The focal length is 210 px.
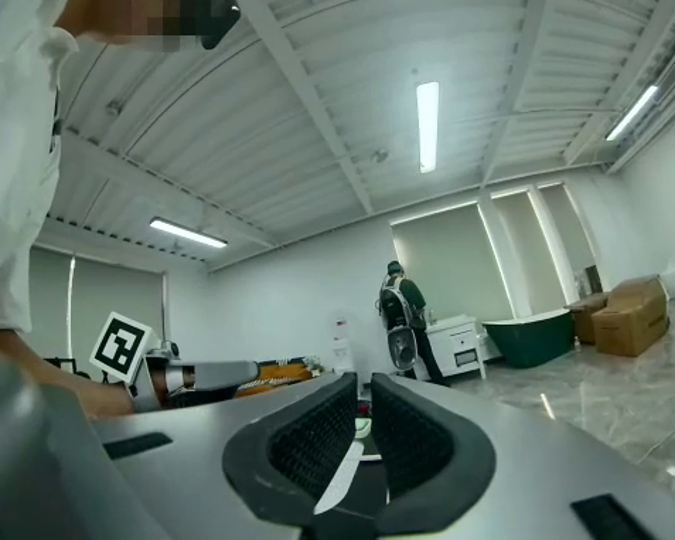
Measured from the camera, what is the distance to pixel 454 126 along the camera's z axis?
1.939m

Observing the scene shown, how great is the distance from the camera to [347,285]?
3.468 m

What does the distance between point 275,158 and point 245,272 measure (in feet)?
8.781

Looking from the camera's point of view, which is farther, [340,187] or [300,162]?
[340,187]

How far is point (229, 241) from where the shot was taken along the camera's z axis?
150.56 inches

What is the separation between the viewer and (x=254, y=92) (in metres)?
1.404

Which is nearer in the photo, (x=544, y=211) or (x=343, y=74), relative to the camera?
(x=343, y=74)

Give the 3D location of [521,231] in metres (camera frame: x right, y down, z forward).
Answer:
(2.934, -0.626, 2.675)

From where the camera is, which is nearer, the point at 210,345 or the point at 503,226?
the point at 503,226

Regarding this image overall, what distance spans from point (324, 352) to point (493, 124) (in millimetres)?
4019

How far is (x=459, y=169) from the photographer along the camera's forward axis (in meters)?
2.714

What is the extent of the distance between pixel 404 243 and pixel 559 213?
2.841m

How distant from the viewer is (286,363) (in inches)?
139.34

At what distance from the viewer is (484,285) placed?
280.6cm

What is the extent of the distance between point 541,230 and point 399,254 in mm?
2464

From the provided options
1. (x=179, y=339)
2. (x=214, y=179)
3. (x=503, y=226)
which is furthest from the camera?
(x=179, y=339)

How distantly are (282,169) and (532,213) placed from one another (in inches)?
153.11

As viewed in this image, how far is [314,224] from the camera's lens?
3.665 meters

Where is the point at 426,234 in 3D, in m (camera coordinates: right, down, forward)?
(1.433, -0.578, 3.235)

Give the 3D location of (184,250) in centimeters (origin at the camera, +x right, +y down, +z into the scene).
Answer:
(-294.4, -37.2, 373.4)

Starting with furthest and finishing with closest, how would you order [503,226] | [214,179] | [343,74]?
[503,226], [214,179], [343,74]

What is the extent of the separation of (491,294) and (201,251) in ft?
17.174

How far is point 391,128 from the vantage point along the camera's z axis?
6.422ft
